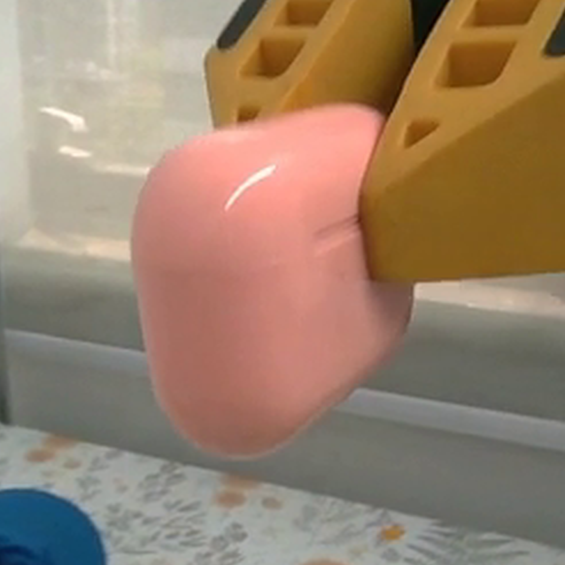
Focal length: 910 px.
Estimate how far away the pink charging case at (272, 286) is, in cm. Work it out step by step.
Real span ≈ 4.1 cm
Opposite edges: (244, 125), (298, 433)
Span in the image = √((298 − 244)² + (433 − 125)²) = 313 px
Distance = focal length × real span / span in the image = 910 × 4.1 / 313 = 11.9 cm
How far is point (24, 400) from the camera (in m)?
1.036
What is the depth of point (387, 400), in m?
0.885
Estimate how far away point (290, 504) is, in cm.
80.3
